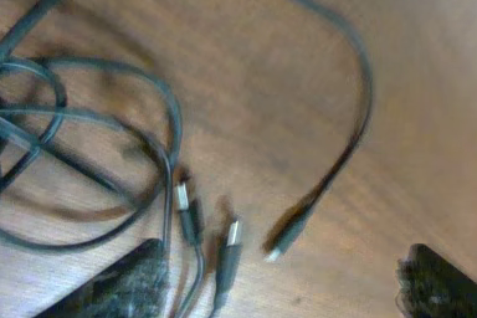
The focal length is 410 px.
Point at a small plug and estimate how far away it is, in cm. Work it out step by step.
Pixel: (291, 230)
Edge pixels: (266, 261), (309, 208)
Size in pixels = √((309 - 266)² + (261 - 208)²) = 68 px
Actual size ≈ 4.2 cm
Depth = focal length · actual size / size in pixels = 410 · 4.2 / 68 = 25.3 cm
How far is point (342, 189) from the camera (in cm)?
27.8
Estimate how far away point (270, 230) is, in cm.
24.4
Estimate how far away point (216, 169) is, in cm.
21.0
